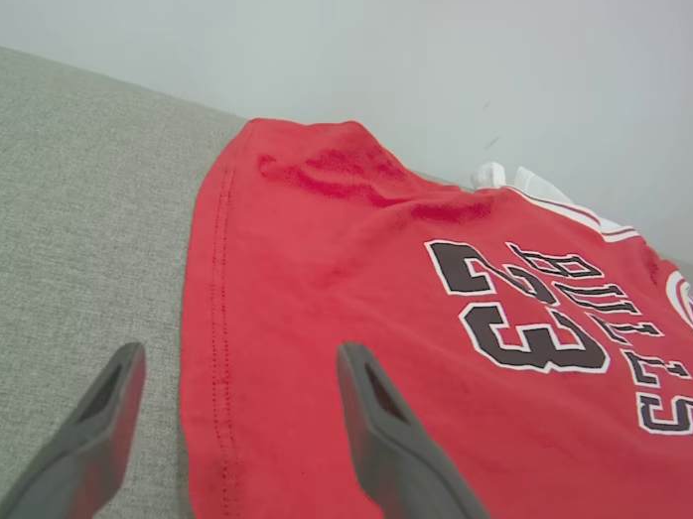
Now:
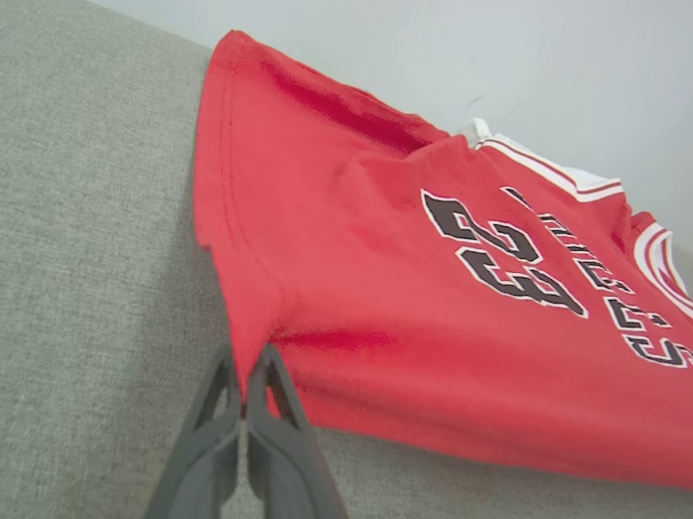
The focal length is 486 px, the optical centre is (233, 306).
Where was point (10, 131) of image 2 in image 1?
[52, 196]
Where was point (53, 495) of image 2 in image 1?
hidden
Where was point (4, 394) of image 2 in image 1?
[42, 417]
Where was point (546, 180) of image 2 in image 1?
[570, 220]
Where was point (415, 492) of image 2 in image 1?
hidden
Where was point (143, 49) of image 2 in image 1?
[169, 119]
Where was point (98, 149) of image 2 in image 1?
[128, 208]
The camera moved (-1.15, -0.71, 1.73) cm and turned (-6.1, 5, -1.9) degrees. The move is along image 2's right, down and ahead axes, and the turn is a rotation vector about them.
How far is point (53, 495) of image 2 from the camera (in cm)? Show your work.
Match in image 1: hidden, so can't triangulate
Depth ≈ 12.1 cm
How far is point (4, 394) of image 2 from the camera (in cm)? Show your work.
Match in image 1: (42, 417)
Lens distortion: small
Without the rotation = (42, 417) rotated by (6.1, -5, 1.9) degrees = (-8, 360)
Disparity in y = 360 - 394 = -34 px
Pixels from centre = 360 - 306 = 54 px
Depth = (focal length × move down - pixels from centre × move ahead) / disparity = (486 × (-0.71) - 54 × 1.73) / (-34) = (-345.06 - 93.42) / (-34) = -438.48 / (-34) = 12.9 cm
